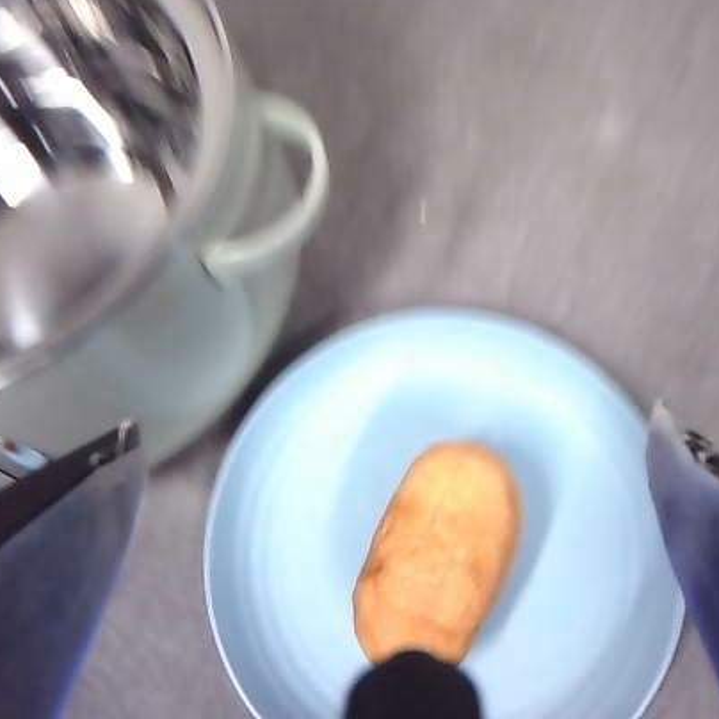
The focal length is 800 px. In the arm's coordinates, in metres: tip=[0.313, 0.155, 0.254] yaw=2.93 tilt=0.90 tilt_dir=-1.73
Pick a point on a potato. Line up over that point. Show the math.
Potato: pixel (440, 549)
Spot straight below the gripper: (427, 614)
Gap right in the image ≈ 0.005 m
Gap up in the image ≈ 0.023 m
Image right, in the arm's axes = (cos(yaw), sin(yaw)) = (cos(2.93), sin(2.93)) = (-0.978, 0.210)
Image up, in the arm's axes = (-sin(yaw), cos(yaw)) = (-0.210, -0.978)
Move = gap right · image right + gap up · image up = 0.005 · (-0.978, 0.210) + 0.023 · (-0.210, -0.978) = (-0.010, -0.021) m
Goal = tip + move = (0.313, 0.155) + (-0.010, -0.021) = (0.303, 0.134) m
Length of the move = √((-0.010)² + (-0.021)²) = 0.023 m
Lined up before moving (within 0.02 m)? 0.023 ≥ 0.02, so no
